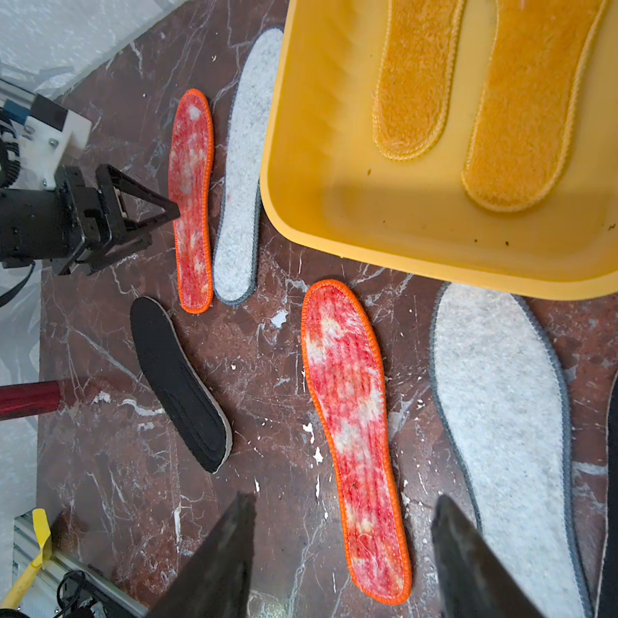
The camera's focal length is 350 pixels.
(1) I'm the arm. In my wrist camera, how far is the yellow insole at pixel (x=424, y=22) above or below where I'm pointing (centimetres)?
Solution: up: 15.1
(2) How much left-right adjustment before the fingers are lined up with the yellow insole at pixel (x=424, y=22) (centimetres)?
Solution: right: 6.1
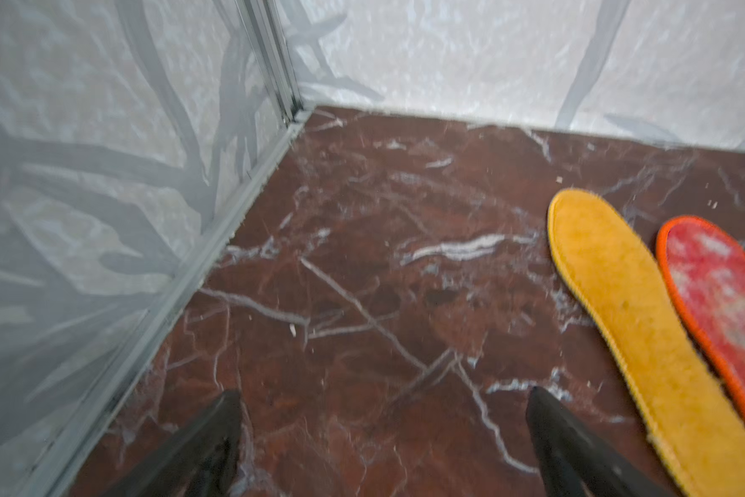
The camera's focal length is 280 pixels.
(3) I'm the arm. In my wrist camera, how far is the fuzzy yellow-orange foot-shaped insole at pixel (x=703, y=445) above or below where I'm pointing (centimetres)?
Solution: down: 8.8
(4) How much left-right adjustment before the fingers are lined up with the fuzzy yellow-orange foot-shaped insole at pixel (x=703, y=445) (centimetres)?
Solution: right: 18.8
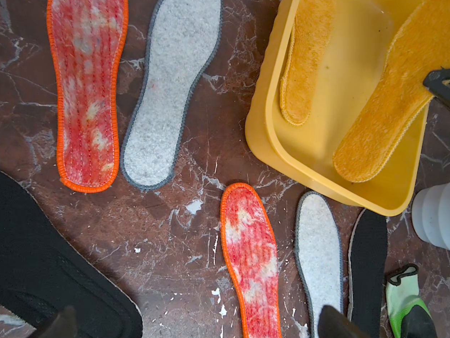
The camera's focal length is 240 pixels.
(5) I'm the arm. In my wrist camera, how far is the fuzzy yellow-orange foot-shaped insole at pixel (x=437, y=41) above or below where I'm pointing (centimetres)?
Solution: up: 9.9
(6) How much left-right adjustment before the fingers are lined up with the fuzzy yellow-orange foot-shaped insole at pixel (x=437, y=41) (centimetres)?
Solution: right: 27.6
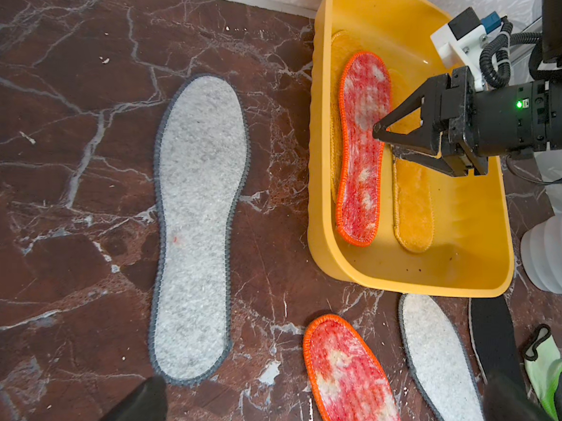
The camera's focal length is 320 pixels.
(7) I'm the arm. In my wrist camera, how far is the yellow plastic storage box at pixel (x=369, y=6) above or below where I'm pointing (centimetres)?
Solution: up: 11.9
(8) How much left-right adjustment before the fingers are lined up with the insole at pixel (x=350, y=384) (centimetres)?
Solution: right: 2.1
